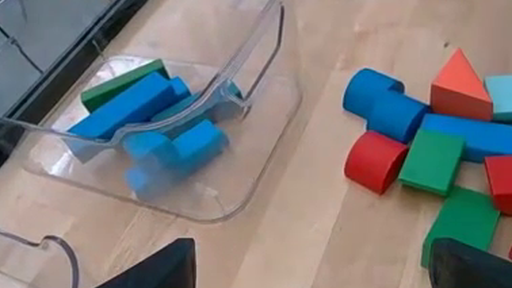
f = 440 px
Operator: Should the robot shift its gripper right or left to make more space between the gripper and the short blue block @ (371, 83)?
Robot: left
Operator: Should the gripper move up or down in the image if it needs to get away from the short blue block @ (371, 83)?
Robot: down
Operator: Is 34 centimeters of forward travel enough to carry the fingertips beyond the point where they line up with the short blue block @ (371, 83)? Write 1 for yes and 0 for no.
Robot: 1
